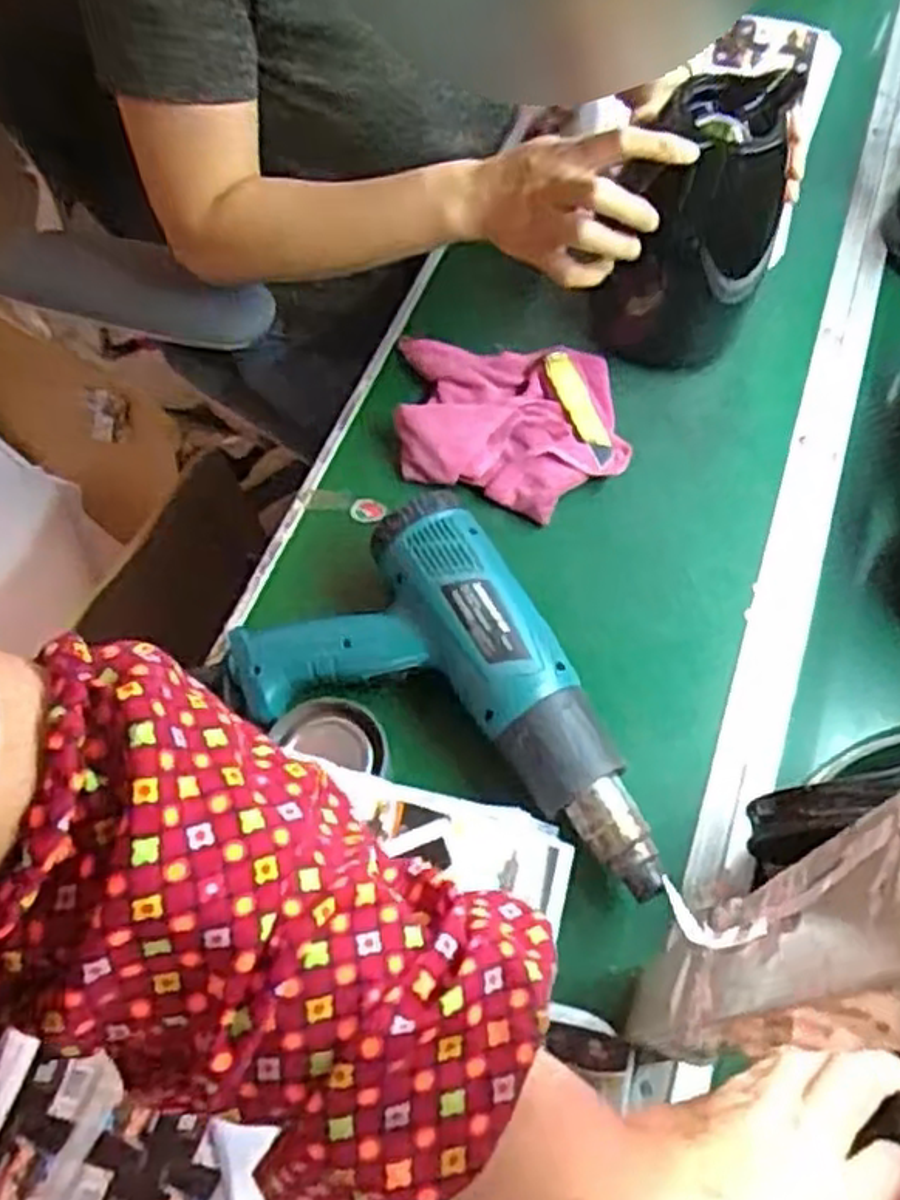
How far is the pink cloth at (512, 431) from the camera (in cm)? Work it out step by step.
Edges: (397, 443), (629, 443)
Physical span ≈ 17.3 cm
Span in the image = 629 − 397 = 232 px
Focal length ≈ 950 px
Depth = focal length × physical span / span in the image = 950 × 17.3 / 232 = 70.8 cm
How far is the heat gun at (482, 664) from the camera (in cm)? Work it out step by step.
Edges: (385, 515), (650, 900)
Physical span ≈ 28.3 cm
Span in the image = √((650 − 385)² + (900 − 515)²) = 467 px
Depth = focal length × physical span / span in the image = 950 × 28.3 / 467 = 57.6 cm
